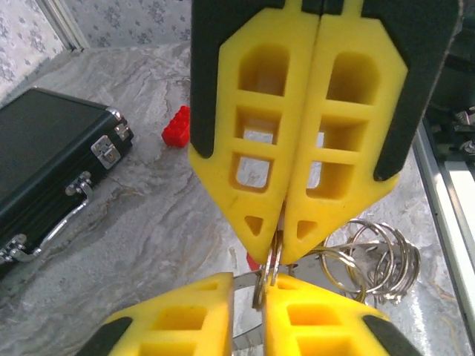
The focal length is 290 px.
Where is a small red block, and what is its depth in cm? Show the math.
Position in the image: (176, 127)
Opposite edges: (175, 113), (175, 147)
Size in the image = 147 - 113 = 34 px
Physical size: about 5.1 cm
Depth = focal length * physical size / size in the image = 290 * 5.1 / 34 = 43.5 cm
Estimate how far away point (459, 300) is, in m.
0.241
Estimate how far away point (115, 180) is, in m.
0.388
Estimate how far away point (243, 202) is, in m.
0.074
